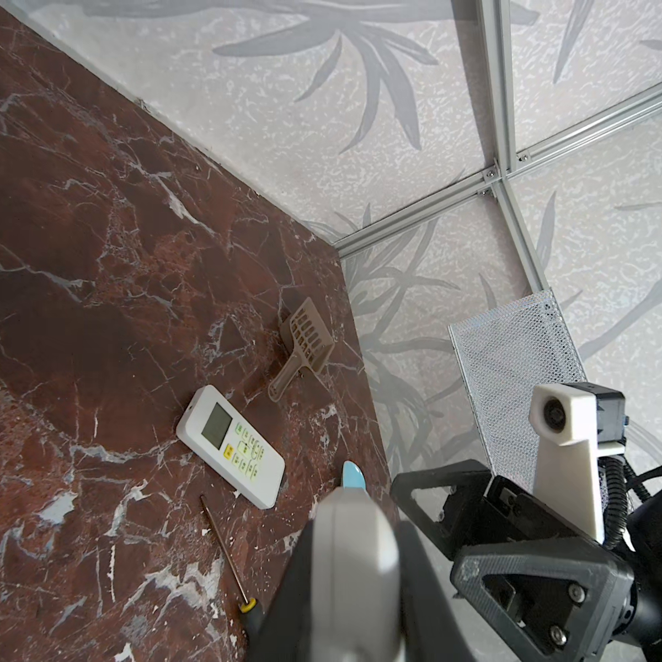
Q: Would cropping away the left half of the photo leave the white remote control in it?
A: No
Q: Suppose the white remote control gets nudged to the left in the picture; would it end up more centred?
A: No
